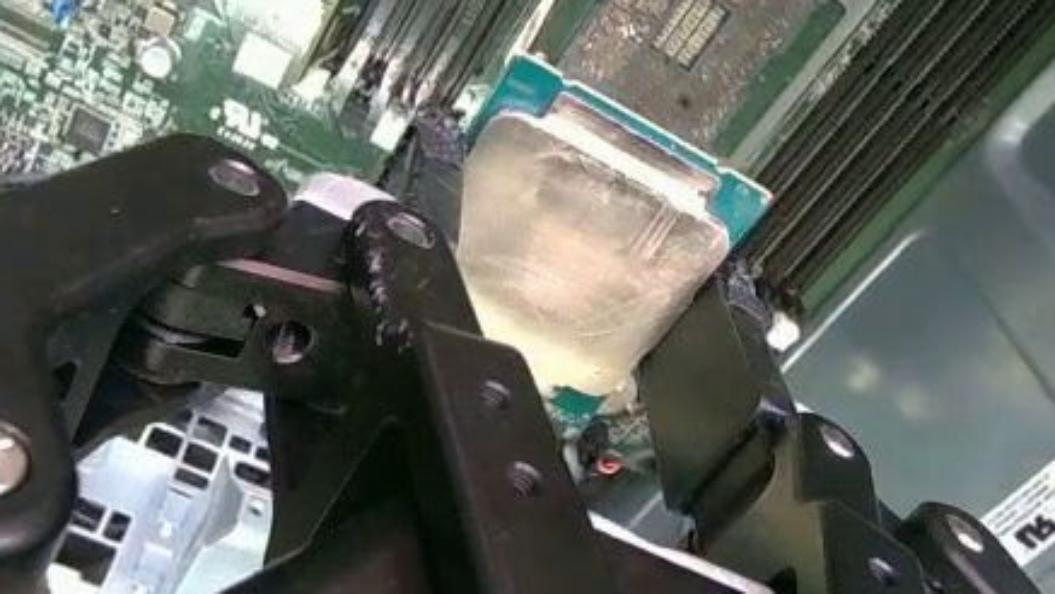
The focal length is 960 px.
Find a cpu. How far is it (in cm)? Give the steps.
Pixel: (592, 235)
Endpoints: (465, 179), (682, 309)
Size in pixels = √((682 − 465)² + (309 − 179)²) = 253 px
True size ≈ 4.0 cm
Depth = focal length × true size / size in pixels = 960 × 4.0 / 253 = 15.2 cm
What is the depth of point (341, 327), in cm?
10.7
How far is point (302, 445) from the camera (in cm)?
10.6
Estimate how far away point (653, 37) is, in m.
0.255
